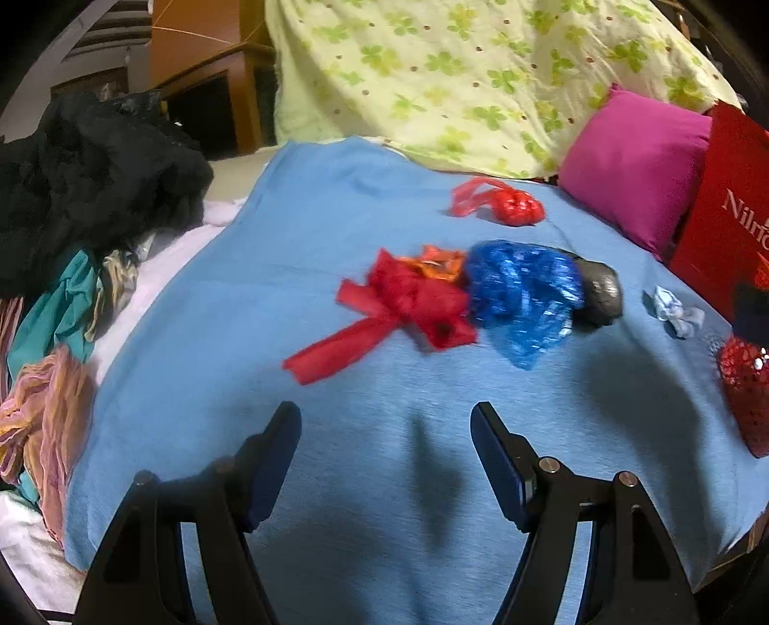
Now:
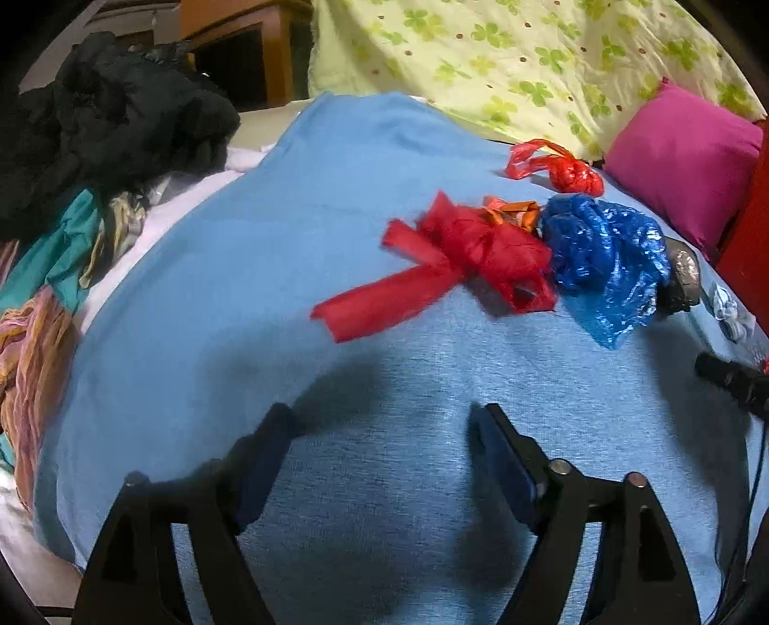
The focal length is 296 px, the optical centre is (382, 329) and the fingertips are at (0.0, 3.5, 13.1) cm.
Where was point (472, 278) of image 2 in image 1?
[407, 324]
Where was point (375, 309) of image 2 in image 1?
[330, 357]
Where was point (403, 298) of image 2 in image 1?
[352, 346]
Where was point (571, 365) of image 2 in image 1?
[487, 387]
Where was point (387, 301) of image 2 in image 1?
[339, 350]
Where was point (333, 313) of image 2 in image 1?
[299, 364]
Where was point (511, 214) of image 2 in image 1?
[441, 263]
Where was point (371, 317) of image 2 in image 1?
[327, 364]
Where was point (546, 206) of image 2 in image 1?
[469, 253]
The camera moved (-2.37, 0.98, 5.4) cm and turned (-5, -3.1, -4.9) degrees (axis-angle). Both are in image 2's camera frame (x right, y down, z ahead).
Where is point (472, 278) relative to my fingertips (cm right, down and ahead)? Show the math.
Match in image 1: (407, 324)
Lens distortion: too large to triangulate
Depth by eye ≈ 18.3 cm
Right of the camera ≈ 5.8 cm
Down from the camera ≈ -3.2 cm
From the fingertips = (right, down, depth) - fingertips = (5.8, -3.2, 18.3) - (0.0, 3.5, 13.1) = (5.8, -6.7, 5.2) cm
Would closing now pinch that exact spot? no
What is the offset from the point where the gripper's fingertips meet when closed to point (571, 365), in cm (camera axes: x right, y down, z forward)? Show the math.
Match in image 1: (487, 387)
Lens distortion: too large to triangulate
Depth by eye ≈ 13.6 cm
Right of the camera ≈ 10.2 cm
Down from the camera ≈ 2.0 cm
From the fingertips = (right, down, depth) - fingertips = (10.2, 2.0, 13.6) - (0.0, 3.5, 13.1) = (10.2, -1.5, 0.5) cm
Would closing now pinch that exact spot? no
